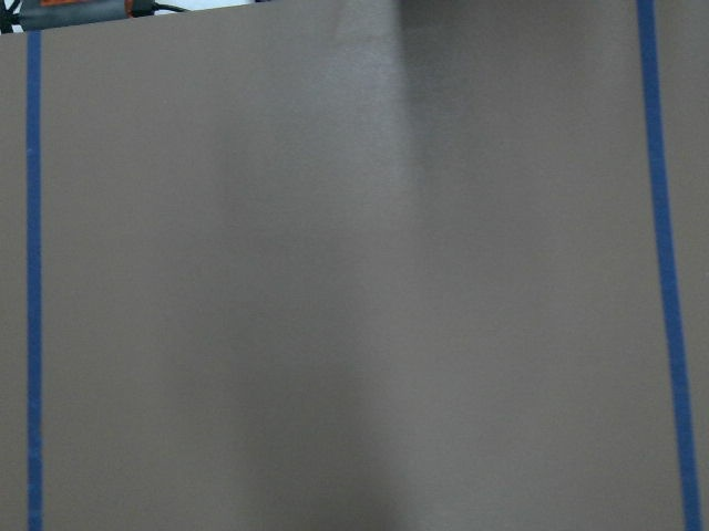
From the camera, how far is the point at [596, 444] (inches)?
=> Its depth is about 12 inches.
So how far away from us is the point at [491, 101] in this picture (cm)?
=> Somewhere near 33 centimeters.
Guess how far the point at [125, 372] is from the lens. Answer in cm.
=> It's about 33 centimeters away.
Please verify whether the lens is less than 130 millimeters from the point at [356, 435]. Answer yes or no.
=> No
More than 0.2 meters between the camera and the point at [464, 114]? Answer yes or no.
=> Yes
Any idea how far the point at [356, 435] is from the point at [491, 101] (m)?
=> I get 0.23 meters.
